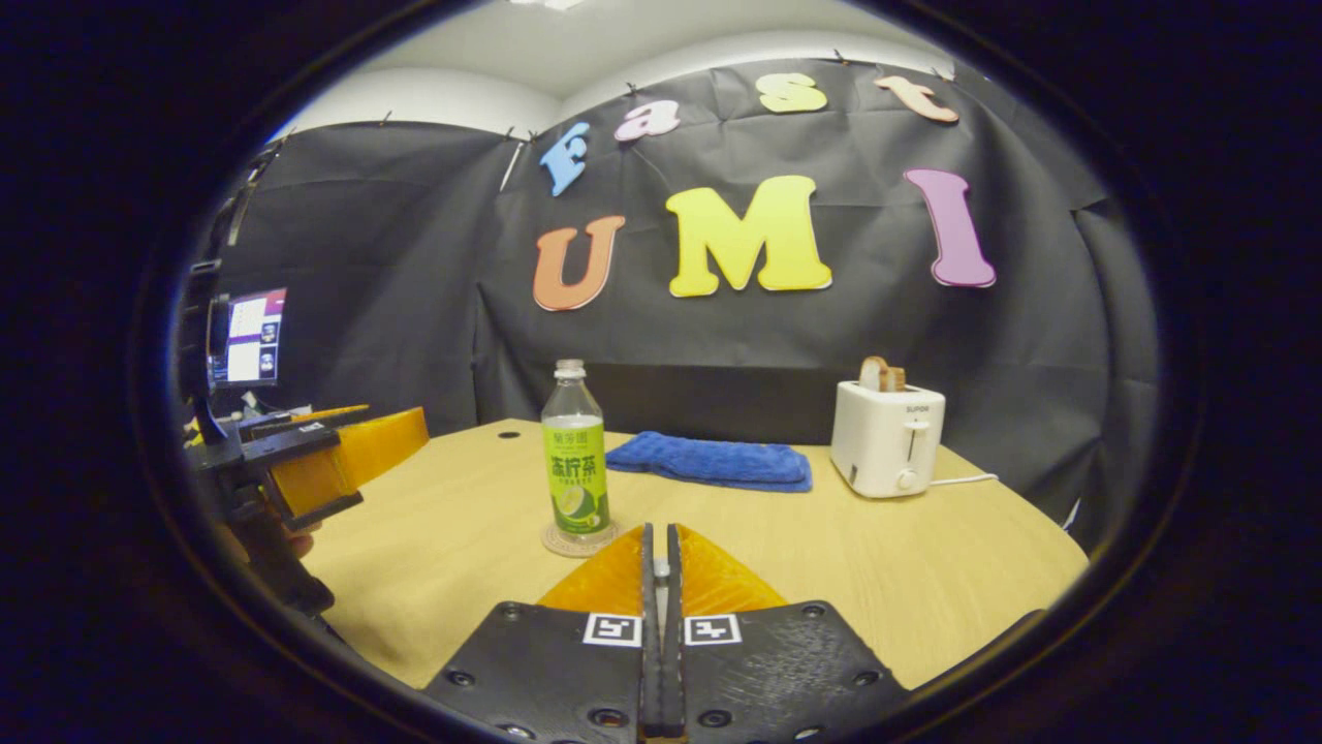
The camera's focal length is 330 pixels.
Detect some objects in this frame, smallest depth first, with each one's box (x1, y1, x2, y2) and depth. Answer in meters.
1. green labeled plastic bottle: [541, 360, 610, 545], 0.281 m
2. round cork coaster: [541, 521, 618, 558], 0.301 m
3. white toaster: [830, 380, 945, 498], 0.344 m
4. blue towel: [606, 431, 812, 492], 0.469 m
5. yellow letter M: [666, 176, 831, 297], 0.595 m
6. orange letter U: [533, 216, 625, 311], 0.846 m

